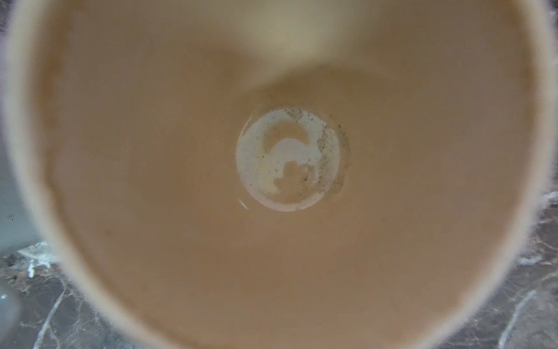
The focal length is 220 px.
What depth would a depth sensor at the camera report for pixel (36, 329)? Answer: 13.5 centimeters
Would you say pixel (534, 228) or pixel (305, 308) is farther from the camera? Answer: pixel (534, 228)
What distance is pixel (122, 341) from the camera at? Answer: 13.5 centimeters
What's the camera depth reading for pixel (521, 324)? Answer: 13.3 centimeters
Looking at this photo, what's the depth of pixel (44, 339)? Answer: 13.5 centimeters
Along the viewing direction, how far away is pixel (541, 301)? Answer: 13.2 centimeters
